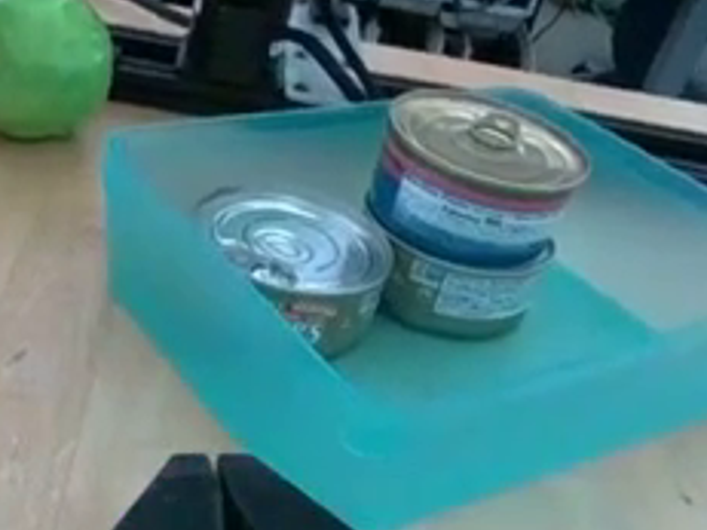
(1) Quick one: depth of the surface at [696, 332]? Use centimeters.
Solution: around 38.7 cm
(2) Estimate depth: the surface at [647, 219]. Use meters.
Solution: around 0.513 m
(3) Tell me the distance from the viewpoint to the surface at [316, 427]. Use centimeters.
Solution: around 31.2 cm
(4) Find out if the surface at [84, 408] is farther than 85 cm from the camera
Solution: no
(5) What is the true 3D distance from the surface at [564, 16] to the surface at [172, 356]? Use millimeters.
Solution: around 2139 mm
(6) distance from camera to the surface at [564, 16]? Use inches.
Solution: around 93.7 in
